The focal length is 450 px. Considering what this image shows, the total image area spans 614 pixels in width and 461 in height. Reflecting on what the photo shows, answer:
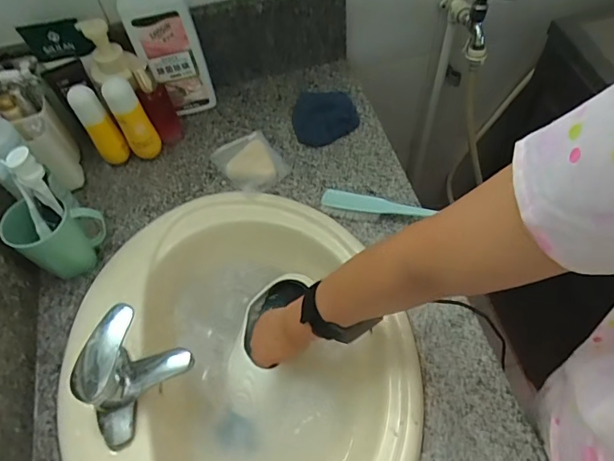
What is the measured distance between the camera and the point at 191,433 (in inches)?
23.33

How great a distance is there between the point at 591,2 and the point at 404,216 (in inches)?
30.15

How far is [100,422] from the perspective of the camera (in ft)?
1.789

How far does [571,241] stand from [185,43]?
2.117 ft

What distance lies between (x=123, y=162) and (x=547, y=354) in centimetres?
119.6

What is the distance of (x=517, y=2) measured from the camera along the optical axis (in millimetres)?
813

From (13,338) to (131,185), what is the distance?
11.31 inches

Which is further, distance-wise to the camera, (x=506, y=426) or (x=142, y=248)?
(x=142, y=248)

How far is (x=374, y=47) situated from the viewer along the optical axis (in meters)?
1.038

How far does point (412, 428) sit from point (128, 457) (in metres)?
0.337

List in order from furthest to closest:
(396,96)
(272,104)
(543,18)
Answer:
1. (396,96)
2. (543,18)
3. (272,104)

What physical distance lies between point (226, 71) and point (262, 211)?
0.975ft

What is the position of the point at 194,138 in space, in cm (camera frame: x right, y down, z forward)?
(-19.8, -16.1, 80.6)

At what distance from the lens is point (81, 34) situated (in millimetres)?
672

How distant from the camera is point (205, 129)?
0.814 meters

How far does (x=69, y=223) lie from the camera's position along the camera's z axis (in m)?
0.621

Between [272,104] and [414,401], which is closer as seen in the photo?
[414,401]

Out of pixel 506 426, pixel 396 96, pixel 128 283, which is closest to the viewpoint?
pixel 506 426

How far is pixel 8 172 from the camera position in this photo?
0.569 metres

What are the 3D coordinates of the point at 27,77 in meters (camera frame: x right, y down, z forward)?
(-0.428, -0.234, 0.715)

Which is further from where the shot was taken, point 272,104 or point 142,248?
point 272,104

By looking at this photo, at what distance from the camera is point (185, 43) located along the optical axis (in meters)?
0.713

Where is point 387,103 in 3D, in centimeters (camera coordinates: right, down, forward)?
(20.1, -31.5, 112.1)
